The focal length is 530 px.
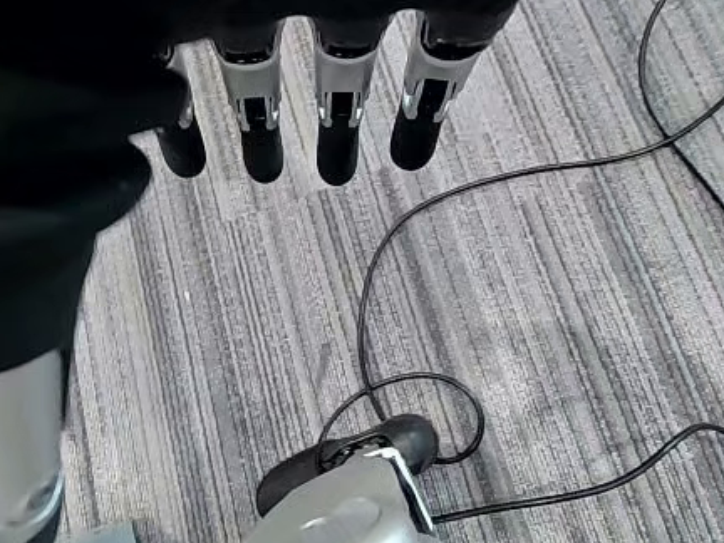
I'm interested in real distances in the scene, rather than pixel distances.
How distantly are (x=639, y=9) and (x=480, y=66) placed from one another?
16.1 centimetres

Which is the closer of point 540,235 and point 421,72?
point 421,72

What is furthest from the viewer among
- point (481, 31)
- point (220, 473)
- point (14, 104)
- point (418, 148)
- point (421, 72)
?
point (220, 473)

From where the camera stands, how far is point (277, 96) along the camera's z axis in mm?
160

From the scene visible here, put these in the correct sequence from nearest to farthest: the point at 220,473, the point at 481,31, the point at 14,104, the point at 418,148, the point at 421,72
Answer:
the point at 14,104
the point at 481,31
the point at 421,72
the point at 418,148
the point at 220,473

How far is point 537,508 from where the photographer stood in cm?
47.7

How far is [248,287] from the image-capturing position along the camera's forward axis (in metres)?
0.539

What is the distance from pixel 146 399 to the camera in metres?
0.520

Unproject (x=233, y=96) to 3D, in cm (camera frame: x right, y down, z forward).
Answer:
(-3.7, -5.1, 15.4)

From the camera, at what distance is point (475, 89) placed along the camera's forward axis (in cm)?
57.7

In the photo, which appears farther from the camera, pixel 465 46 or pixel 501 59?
pixel 501 59

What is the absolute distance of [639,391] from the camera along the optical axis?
0.498 meters

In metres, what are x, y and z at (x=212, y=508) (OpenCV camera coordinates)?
(-0.145, 0.231, 0.487)

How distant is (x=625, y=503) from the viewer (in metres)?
0.476

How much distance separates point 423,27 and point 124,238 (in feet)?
1.741

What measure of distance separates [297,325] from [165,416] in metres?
0.166

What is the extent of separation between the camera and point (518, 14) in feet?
1.967

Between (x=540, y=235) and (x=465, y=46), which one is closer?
(x=465, y=46)

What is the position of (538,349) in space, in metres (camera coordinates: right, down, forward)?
(0.162, 0.073, 0.510)

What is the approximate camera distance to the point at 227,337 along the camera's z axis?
0.528 meters

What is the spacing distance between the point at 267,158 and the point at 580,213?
0.425 metres

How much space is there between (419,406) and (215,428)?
0.202 m

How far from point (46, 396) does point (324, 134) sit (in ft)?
0.408
